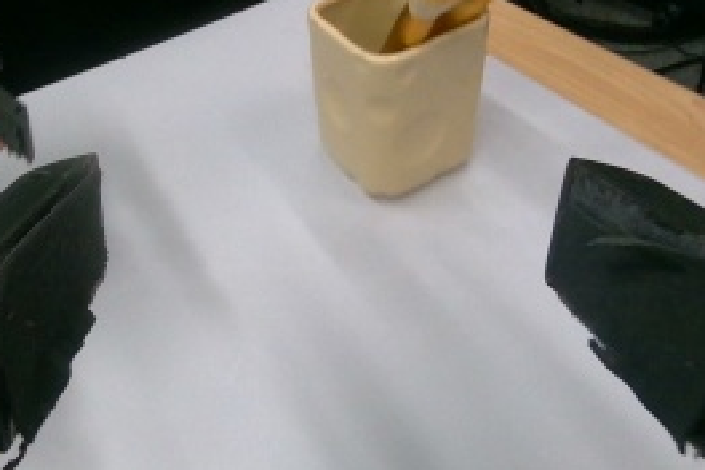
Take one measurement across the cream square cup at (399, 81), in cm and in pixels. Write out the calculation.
Real span ≈ 9.5 cm
Edges: (316, 88), (481, 75)
Span in the image = √((481 − 316)² + (88 − 75)²) = 166 px
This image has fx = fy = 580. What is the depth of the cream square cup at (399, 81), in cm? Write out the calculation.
Distance from the camera = focal length × real span / span in the image = 580 × 9.5 / 166 = 33.2 cm
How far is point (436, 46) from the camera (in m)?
0.295
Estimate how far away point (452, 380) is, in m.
0.279
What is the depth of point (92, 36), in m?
1.306
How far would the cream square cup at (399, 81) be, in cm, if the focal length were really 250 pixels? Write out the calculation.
Distance from the camera = focal length × real span / span in the image = 250 × 9.5 / 166 = 14.3 cm
